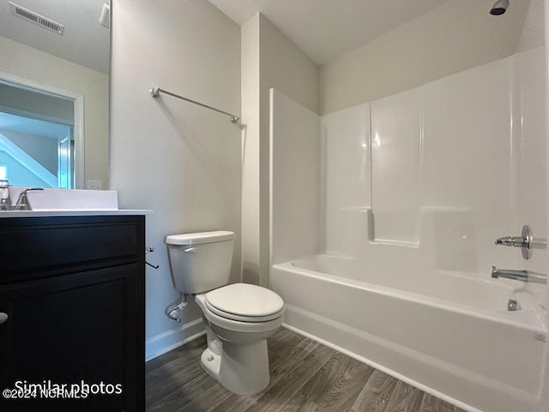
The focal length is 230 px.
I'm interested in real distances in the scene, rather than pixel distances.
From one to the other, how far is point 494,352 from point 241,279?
1505mm

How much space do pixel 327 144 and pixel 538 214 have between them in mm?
1590

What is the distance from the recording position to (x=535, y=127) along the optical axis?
1.16 m

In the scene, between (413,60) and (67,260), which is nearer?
(67,260)

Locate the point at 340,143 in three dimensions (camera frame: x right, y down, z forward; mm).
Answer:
(647, -605, 2252)

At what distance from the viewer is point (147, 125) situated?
4.49 feet

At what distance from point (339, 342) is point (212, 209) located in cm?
122

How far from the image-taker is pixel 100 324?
0.77m

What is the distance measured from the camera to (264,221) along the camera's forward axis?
71.6 inches

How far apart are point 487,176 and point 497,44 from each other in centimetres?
90

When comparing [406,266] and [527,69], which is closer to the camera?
[527,69]

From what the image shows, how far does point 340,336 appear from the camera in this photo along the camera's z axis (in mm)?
1448

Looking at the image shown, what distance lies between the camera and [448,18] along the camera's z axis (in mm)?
1721

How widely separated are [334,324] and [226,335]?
732 millimetres

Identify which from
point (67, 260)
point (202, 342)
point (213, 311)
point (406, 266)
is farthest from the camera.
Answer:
point (406, 266)

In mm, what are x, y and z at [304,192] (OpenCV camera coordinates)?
(278, -125, 2178)

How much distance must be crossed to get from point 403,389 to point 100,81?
2200mm

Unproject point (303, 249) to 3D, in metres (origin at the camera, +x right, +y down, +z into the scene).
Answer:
(0.27, 0.40, 2.14)

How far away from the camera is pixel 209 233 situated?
4.87ft

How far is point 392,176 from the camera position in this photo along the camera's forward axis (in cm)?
195

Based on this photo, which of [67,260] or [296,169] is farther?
[296,169]

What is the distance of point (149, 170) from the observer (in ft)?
4.49

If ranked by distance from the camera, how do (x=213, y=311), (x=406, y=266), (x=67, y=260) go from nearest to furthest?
(x=67, y=260)
(x=213, y=311)
(x=406, y=266)
